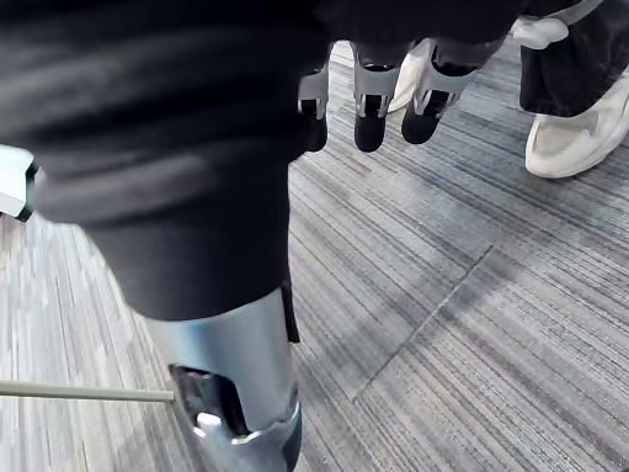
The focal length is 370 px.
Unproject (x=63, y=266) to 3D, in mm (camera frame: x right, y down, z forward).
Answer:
(-921, 112, 1363)

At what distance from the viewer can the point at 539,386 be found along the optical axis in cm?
44.3

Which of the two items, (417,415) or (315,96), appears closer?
(315,96)

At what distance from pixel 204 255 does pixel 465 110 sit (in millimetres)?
702

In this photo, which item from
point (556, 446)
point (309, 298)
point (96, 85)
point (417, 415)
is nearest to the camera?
point (96, 85)

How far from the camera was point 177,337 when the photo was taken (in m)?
0.068

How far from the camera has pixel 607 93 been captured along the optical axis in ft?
1.563

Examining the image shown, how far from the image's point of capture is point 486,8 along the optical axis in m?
0.075

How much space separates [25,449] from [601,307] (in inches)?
55.75

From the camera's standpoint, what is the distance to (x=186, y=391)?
0.243ft

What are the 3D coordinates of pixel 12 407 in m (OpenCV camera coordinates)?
(-0.983, 0.558, 1.197)

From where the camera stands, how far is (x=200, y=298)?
0.064 meters

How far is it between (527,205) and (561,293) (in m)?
0.136

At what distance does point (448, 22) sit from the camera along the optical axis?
2.99 inches

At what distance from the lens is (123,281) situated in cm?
6.8

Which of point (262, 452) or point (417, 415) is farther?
point (417, 415)

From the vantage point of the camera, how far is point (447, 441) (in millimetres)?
475

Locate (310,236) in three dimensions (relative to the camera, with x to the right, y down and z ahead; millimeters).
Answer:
(-10, 0, 763)

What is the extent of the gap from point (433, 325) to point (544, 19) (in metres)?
0.386

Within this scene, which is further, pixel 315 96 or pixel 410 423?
pixel 410 423

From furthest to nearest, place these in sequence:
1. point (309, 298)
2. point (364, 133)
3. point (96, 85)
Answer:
1. point (309, 298)
2. point (364, 133)
3. point (96, 85)

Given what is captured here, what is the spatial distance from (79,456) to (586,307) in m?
1.099

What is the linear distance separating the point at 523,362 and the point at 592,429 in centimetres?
9.1
